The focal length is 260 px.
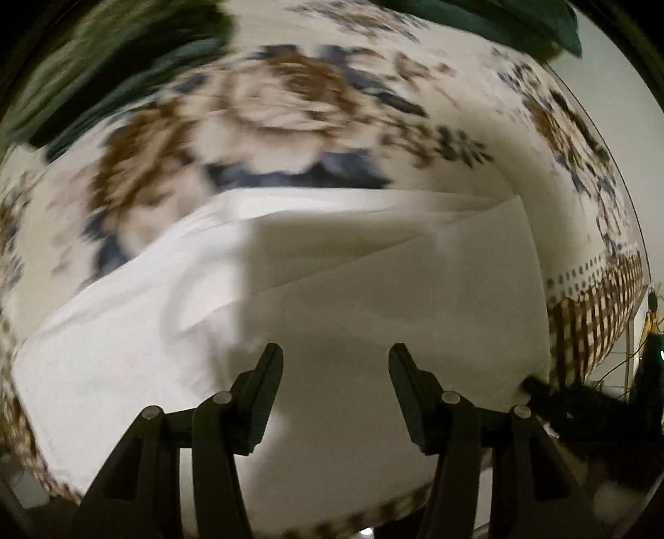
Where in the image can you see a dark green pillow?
(498,20)

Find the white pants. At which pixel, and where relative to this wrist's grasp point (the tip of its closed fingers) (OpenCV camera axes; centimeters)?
[373,290], offset (2.6, -2.7, 3.4)

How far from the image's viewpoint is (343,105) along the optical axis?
0.198m

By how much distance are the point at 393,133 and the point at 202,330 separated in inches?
8.70

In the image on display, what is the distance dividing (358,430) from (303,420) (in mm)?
36

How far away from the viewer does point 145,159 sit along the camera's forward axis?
167 mm

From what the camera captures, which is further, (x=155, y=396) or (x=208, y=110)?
(x=208, y=110)

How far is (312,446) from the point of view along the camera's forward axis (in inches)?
5.55

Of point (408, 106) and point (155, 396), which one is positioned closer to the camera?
point (155, 396)

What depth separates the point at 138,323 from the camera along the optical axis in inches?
5.69

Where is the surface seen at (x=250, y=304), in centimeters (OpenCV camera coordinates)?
(-5.5, 1.7, 15.9)

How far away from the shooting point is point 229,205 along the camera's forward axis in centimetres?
16.9

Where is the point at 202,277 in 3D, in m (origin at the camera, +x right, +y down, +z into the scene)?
(-0.091, -0.001, 0.158)

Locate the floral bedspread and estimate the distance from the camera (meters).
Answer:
[270, 124], 0.185 meters

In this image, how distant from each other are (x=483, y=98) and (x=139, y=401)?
48.8 centimetres

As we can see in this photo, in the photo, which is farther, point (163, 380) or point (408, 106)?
point (408, 106)

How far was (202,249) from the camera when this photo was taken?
16.1 centimetres

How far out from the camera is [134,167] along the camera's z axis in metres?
0.164

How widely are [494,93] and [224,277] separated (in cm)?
40.8

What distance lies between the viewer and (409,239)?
0.174 metres
